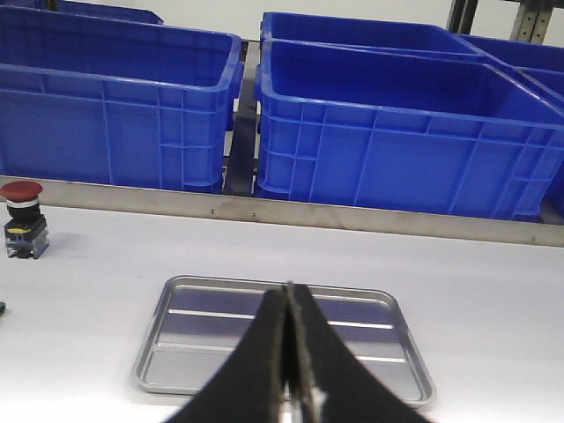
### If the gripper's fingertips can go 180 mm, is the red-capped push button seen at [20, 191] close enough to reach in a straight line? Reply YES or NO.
NO

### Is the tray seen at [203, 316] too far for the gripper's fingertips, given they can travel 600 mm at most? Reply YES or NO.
NO

